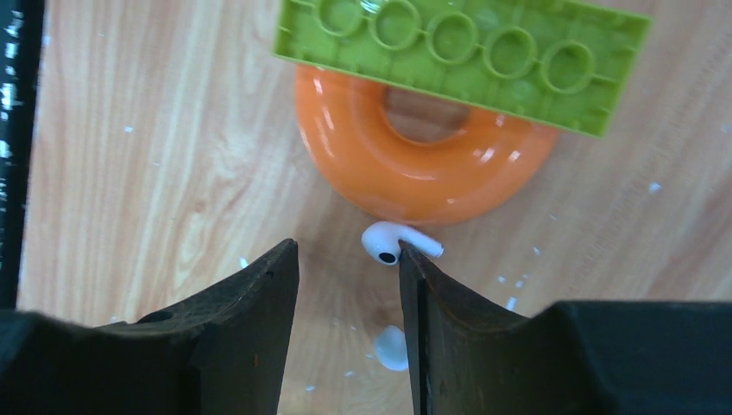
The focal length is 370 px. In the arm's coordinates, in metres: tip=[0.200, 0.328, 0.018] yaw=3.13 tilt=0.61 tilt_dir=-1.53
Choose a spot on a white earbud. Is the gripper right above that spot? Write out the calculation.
White earbud: pixel (382, 237)
Where the gripper would land: (348, 245)
Offset right in the picture ≈ 0.015 m
Offset up in the picture ≈ 0.005 m
Picture right, in the arm's axes = (cos(yaw), sin(yaw)) = (cos(3.13), sin(3.13)) = (-1.000, 0.012)
Picture up, in the arm's axes = (-sin(yaw), cos(yaw)) = (-0.012, -1.000)
Move = offset right × picture right + offset up × picture up = 0.015 × (-1.000, 0.012) + 0.005 × (-0.012, -1.000) = (-0.015, -0.005) m
Goal = tip + move = (0.200, 0.328) + (-0.015, -0.005) = (0.185, 0.323) m
Length of the move = √((-0.015)² + (-0.005)²) = 0.016 m
Lined up (within 0.02 m)? 0.016 < 0.02, so yes
